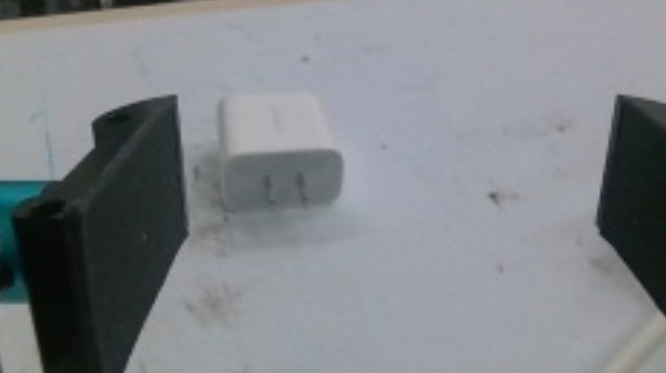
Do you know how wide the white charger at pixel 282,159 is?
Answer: ~4.3 centimetres
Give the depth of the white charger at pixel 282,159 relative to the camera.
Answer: ~23.7 centimetres
